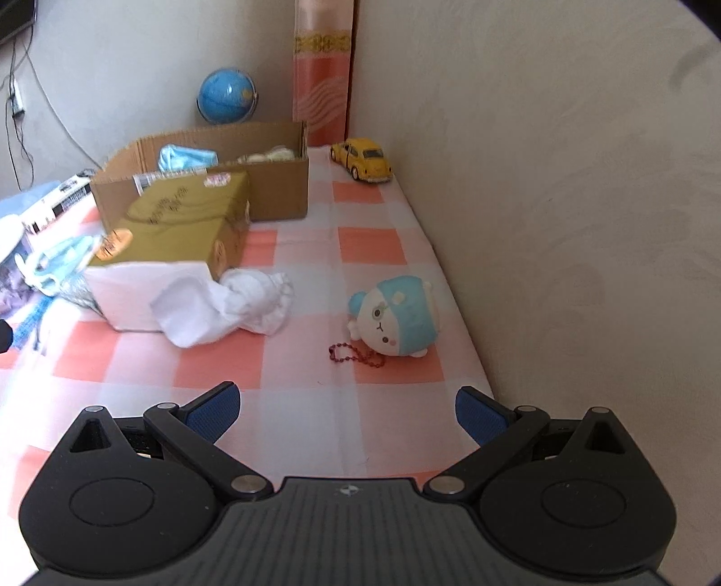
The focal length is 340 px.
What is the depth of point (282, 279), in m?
0.200
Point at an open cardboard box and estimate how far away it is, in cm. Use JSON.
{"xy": [280, 194], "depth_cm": 29.4}
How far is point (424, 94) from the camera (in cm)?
29.4
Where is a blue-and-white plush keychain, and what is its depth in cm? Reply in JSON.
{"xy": [397, 320], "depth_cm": 17.9}
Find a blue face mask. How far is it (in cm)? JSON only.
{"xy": [187, 158], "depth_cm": 33.2}
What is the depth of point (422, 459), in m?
0.158
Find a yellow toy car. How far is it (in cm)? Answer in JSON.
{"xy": [363, 158], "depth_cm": 37.9}
